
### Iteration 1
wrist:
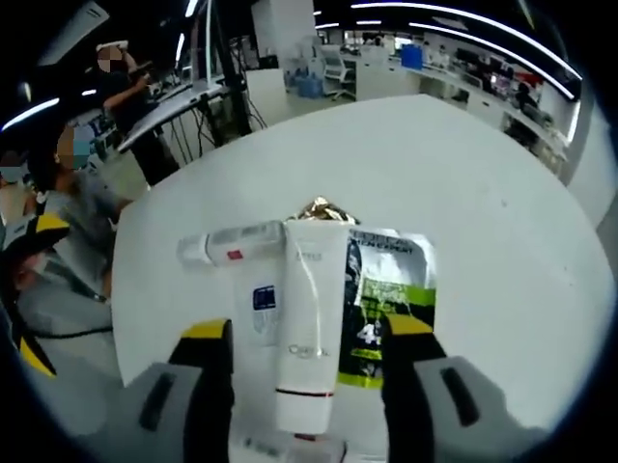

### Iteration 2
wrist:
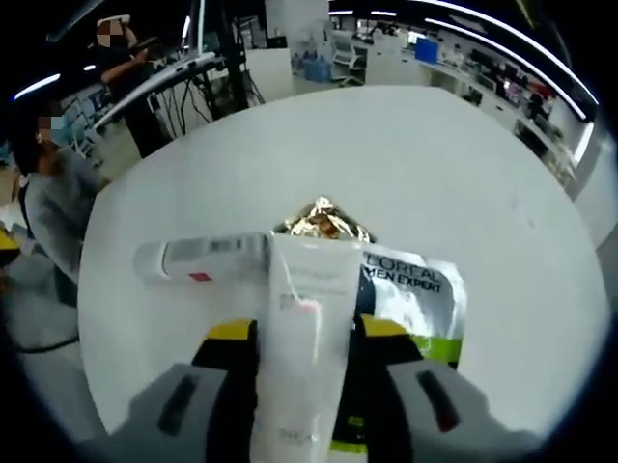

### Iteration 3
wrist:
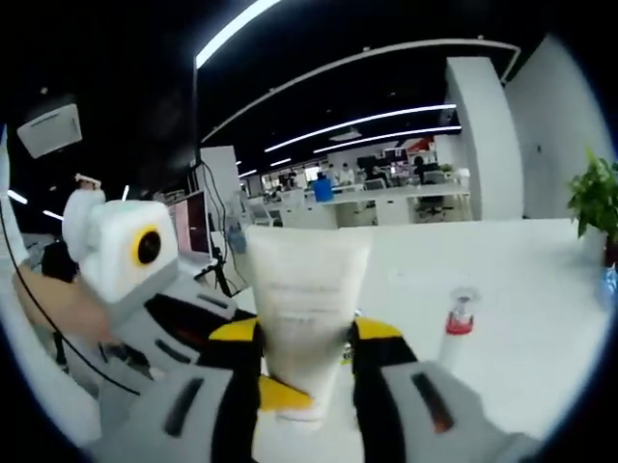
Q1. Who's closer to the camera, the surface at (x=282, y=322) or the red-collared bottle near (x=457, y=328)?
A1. The surface at (x=282, y=322).

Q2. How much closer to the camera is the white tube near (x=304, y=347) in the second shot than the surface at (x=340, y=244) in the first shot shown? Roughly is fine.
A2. 0.09 meters.

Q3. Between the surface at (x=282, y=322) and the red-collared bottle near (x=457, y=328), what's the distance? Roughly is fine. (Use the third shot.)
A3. 0.22 meters.

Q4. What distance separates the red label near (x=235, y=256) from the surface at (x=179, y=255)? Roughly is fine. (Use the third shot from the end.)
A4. 0.07 meters.

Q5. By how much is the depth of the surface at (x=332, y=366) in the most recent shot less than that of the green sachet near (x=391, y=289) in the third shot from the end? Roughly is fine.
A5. 0.07 meters.

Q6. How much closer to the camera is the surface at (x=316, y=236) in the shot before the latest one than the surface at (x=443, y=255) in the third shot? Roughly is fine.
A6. 0.44 meters.

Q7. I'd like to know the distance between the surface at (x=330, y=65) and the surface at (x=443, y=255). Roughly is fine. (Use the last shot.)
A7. 2.76 meters.

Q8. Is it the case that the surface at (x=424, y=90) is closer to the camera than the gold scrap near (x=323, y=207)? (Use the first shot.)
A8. No.

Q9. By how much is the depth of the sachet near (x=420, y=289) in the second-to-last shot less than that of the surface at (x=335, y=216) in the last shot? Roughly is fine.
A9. 2.95 meters.

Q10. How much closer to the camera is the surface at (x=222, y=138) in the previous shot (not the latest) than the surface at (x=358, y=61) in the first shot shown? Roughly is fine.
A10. 1.64 meters.

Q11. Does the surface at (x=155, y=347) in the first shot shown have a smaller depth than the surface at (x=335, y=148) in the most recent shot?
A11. Yes.

